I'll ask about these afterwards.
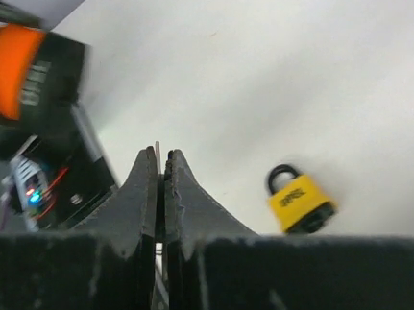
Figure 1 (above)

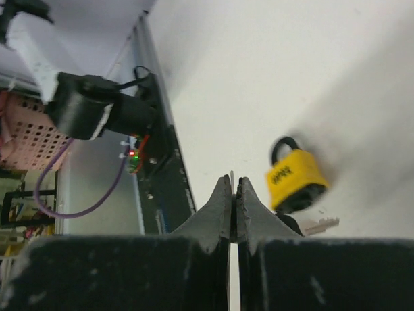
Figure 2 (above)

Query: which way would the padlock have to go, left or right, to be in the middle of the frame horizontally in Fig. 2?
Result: Left.
